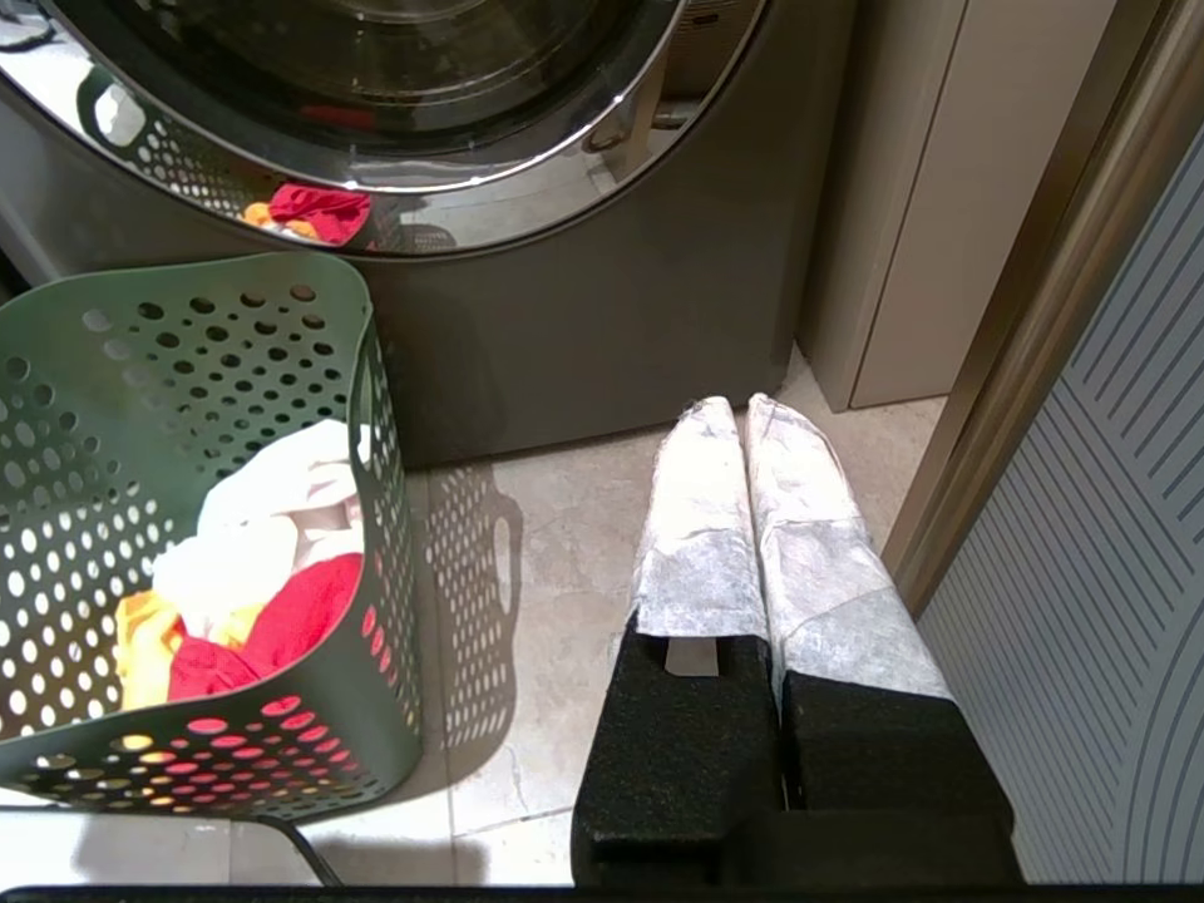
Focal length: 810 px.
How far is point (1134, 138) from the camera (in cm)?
30.3
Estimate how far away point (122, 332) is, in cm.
63.3
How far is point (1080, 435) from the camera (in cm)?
40.1
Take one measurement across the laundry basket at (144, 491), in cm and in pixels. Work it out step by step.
Actual span ~ 38.7 cm
Opposite edges: (144, 270), (144, 810)
Apparent span = 810 - 270 = 540 px
